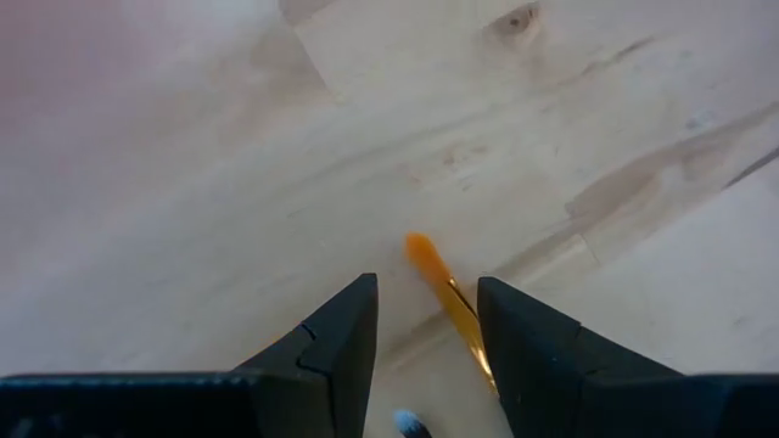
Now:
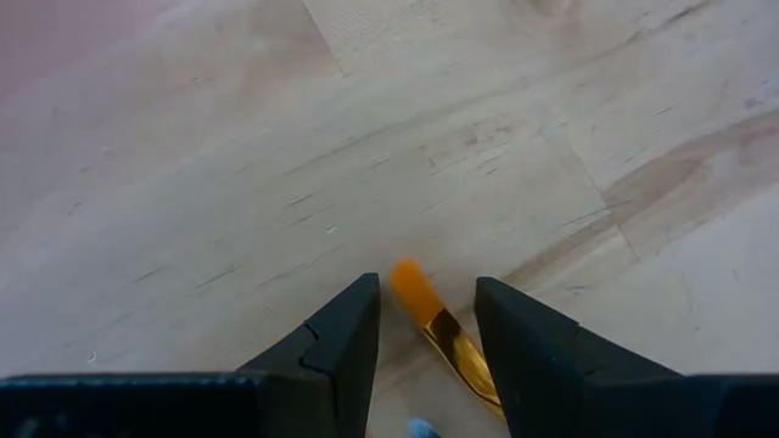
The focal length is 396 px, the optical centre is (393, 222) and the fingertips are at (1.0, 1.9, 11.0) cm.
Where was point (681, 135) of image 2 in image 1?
[632, 154]
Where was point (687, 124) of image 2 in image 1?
[637, 144]
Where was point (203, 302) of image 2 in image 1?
[209, 305]
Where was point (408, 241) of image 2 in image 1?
[396, 249]
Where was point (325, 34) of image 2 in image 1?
[318, 67]
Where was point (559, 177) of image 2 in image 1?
[528, 191]
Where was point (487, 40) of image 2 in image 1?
[462, 73]
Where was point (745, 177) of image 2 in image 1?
[689, 190]
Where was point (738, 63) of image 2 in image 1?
[679, 91]
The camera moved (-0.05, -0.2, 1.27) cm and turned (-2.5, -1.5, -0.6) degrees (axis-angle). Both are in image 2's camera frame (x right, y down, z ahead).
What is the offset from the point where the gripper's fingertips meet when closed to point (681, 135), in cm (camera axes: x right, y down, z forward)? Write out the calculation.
Same point in image 1: (632, 154)
Lens distortion: small
With the camera's turn undone = (632, 154) rotated by (2.5, 1.5, 0.6) degrees = (649, 137)
Disparity in x = 649 - 681 = -32 px
Pixels from centre = 649 - 393 = 256 px
Depth = (focal length · move right - pixels from centre · move ahead) / disparity = (396 · (-0.05) - 256 · 1.27) / (-32) = (-19.8 - 325.12) / (-32) = -344.92 / (-32) = 10.8 cm
Right of the camera = (x - centre x) · depth / focal length = (681 - 393) · 10.8 / 396 = 7.9 cm
Down from the camera = (y - centre y) · depth / focal length = (135 - 222) · 10.8 / 396 = -2.4 cm
Offset = (right, down, depth) - fingertips = (7.9, -2.4, 10.8) - (1.0, 1.9, 11.0) = (6.9, -4.3, -0.2) cm
Between the fingers? no
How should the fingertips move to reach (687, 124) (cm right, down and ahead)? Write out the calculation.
Same point in image 1: (637, 144)
Lens distortion: small
With the camera's turn undone = (637, 144) rotated by (2.5, 1.5, 0.6) degrees = (655, 127)
Disparity in x = 655 - 687 = -32 px
Pixels from centre = 655 - 393 = 262 px
Depth = (focal length · move right - pixels from centre · move ahead) / disparity = (396 · (-0.05) - 262 · 1.27) / (-32) = (-19.8 - 332.74) / (-32) = -352.54 / (-32) = 11.0 cm
Right of the camera ≈ 8.3 cm
Down from the camera ≈ -2.8 cm
Offset = (right, down, depth) - fingertips = (8.3, -2.8, 11.0) - (1.0, 1.9, 11.0) = (7.3, -4.7, 0.0) cm
Between the fingers? no
